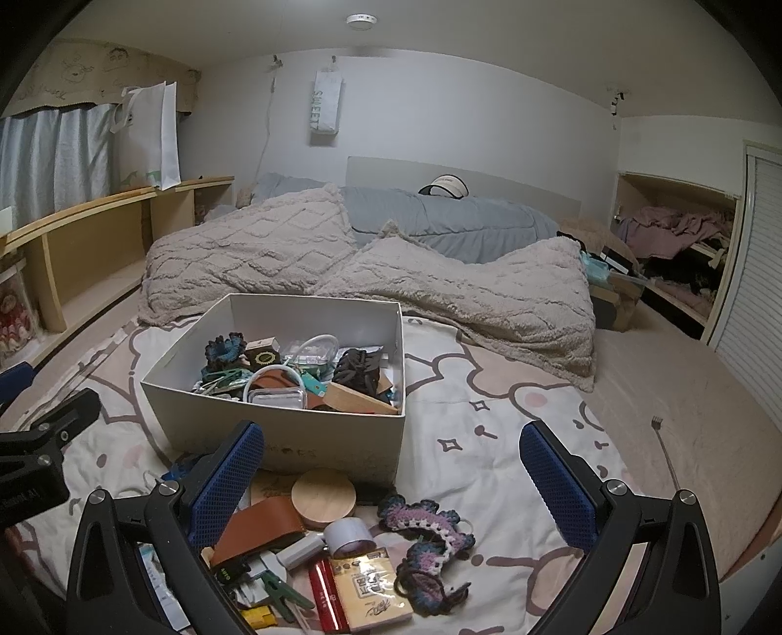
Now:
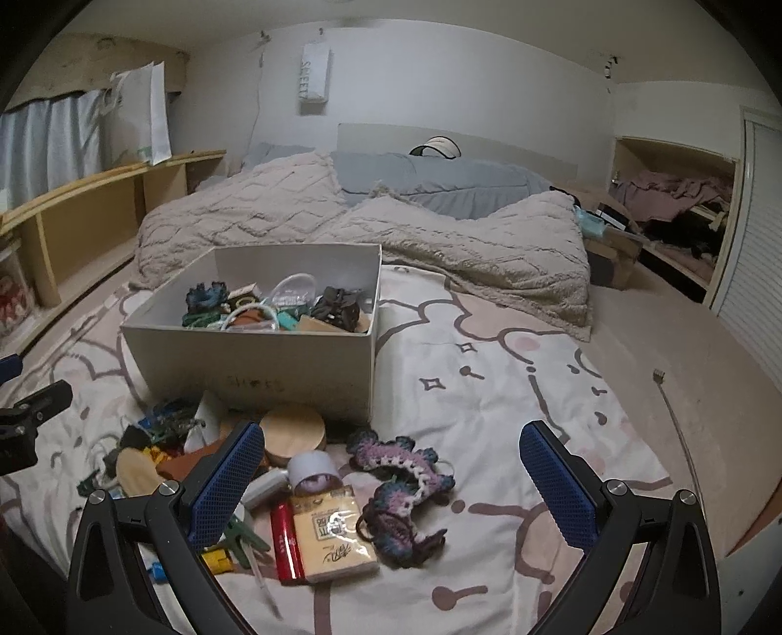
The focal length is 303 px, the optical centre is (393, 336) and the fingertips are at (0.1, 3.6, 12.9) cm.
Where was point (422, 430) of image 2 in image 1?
[443, 492]
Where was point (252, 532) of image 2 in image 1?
[294, 590]
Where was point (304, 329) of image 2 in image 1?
[333, 400]
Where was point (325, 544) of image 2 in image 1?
[366, 601]
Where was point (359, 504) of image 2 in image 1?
[393, 564]
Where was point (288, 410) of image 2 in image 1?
[320, 476]
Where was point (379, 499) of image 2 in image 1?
[412, 560]
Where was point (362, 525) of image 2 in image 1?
[399, 583]
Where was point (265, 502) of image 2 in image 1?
[304, 563]
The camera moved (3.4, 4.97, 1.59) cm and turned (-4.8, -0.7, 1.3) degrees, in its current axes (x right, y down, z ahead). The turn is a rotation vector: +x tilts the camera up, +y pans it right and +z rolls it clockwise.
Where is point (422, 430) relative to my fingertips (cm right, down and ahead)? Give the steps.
Match in image 1: (443, 492)
Lens distortion: too large to triangulate
Depth ≈ 30.5 cm
Right of the camera ≈ 3.0 cm
Down from the camera ≈ 9.9 cm
From the fingertips = (right, down, depth) − fingertips = (3.0, 9.9, 30.5) − (0.1, 3.6, 12.9) = (2.9, 6.3, 17.6) cm
Would closing now pinch that exact spot? no
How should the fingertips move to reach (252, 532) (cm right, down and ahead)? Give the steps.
Match in image 1: (294, 590)
Lens distortion: too large to triangulate
Depth ≈ 17.9 cm
Right of the camera ≈ -10.9 cm
Down from the camera ≈ 15.2 cm
From the fingertips = (right, down, depth) − fingertips = (-10.9, 15.2, 17.9) − (0.1, 3.6, 12.9) = (-11.0, 11.6, 5.0) cm
Would closing now pinch that exact spot? no
